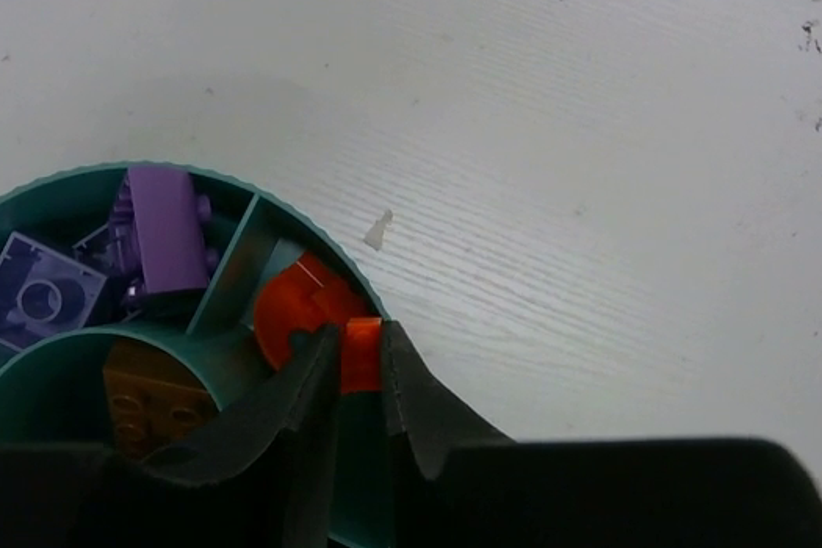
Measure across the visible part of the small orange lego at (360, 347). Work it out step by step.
True span ~ 1.7 cm
Edge pixels: (360, 318), (360, 390)
Span in pixels = 390 - 318 = 72 px
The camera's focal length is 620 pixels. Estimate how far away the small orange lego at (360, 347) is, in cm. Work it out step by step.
Depth = focal length * true span / span in pixels = 620 * 1.7 / 72 = 14.6 cm
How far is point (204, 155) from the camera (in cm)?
26.2
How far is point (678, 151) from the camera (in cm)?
27.4
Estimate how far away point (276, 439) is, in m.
0.080
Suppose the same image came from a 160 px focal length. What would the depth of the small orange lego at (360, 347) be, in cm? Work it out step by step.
Depth = focal length * true span / span in pixels = 160 * 1.7 / 72 = 3.8 cm
